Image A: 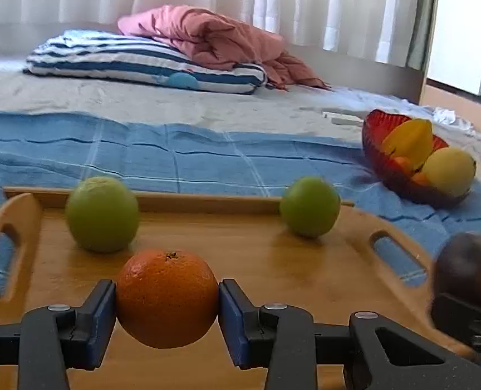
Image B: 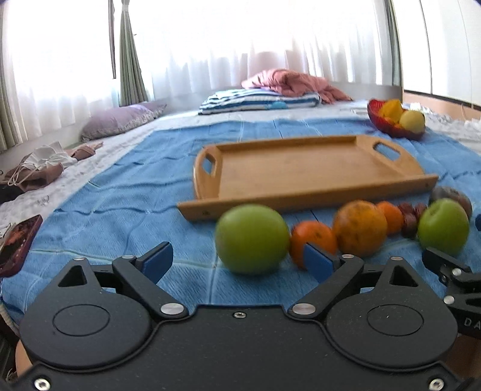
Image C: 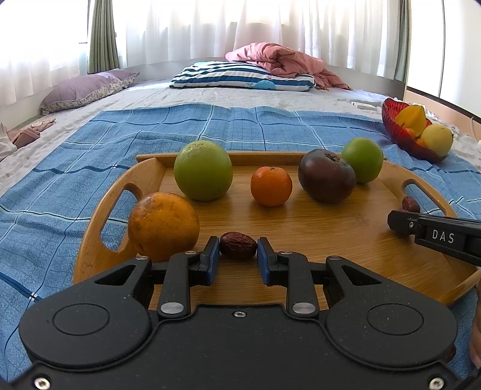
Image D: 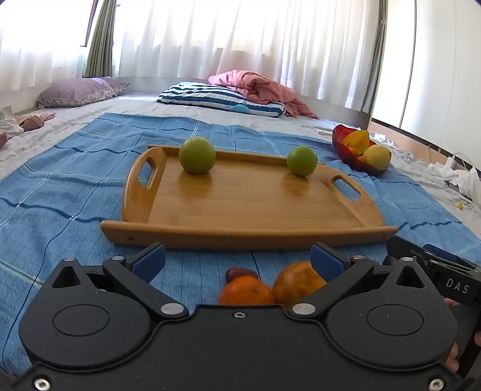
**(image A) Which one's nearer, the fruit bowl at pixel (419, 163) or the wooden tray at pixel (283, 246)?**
the wooden tray

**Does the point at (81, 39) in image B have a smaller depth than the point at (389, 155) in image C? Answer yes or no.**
no

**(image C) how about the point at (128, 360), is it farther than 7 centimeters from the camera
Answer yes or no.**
no

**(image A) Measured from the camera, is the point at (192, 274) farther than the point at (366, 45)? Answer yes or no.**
no

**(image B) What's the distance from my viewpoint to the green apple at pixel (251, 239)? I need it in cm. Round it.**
about 16 centimeters

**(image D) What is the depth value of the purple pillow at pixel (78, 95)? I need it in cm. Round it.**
about 91 centimeters

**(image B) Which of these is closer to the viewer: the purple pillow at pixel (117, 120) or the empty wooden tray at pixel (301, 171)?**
the empty wooden tray

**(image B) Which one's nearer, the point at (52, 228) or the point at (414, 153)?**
the point at (52, 228)

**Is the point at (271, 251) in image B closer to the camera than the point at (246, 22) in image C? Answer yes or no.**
yes

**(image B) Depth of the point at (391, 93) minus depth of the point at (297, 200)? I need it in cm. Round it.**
about 131 centimeters

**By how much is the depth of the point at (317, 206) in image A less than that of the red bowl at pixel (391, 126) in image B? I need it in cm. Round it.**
13 centimeters

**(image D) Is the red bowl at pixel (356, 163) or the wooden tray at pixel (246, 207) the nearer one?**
the wooden tray

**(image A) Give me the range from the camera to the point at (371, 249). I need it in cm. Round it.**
about 40 centimeters

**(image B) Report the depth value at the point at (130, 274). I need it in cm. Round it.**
about 8 centimeters

